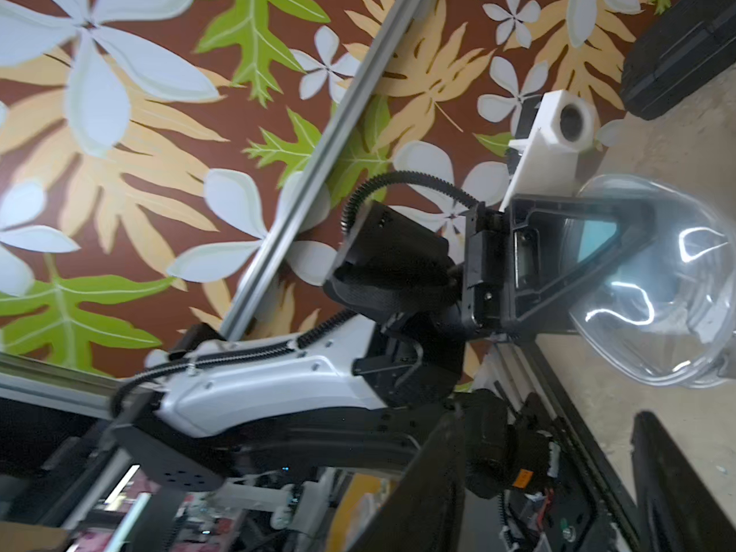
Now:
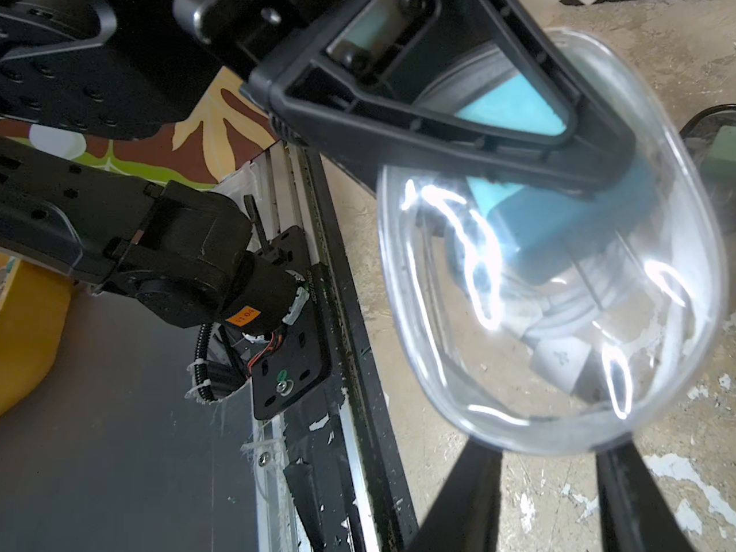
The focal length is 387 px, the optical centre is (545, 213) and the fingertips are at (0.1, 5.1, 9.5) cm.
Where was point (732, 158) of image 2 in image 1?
out of view
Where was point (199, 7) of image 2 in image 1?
[471, 314]
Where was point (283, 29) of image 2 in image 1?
[495, 296]
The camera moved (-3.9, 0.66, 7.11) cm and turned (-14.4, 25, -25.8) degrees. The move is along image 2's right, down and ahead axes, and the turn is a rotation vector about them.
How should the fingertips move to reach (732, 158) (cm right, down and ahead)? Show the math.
In image 1: out of view, so can't triangulate
Depth ~ 30.3 cm
Right of the camera ~ 14.7 cm
Down from the camera ~ -4.0 cm
From the fingertips = (right, down, depth) - fingertips = (14.7, -4.0, 30.3) - (0.1, 5.1, 9.5) = (14.6, -9.1, 20.8) cm
Would closing now pinch that exact spot? no
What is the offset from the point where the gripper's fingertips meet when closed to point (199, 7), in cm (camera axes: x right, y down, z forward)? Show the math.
In image 1: (471, 314)
Lens distortion: small, but non-square pixels can throw off triangulation
Depth ~ 8.5 cm
Right of the camera ~ -7.6 cm
Down from the camera ~ -4.2 cm
From the fingertips = (right, down, depth) - fingertips = (-7.6, -4.2, 8.5) - (0.1, 5.1, 9.5) = (-7.7, -9.3, -1.0) cm
Would closing now pinch that exact spot? no
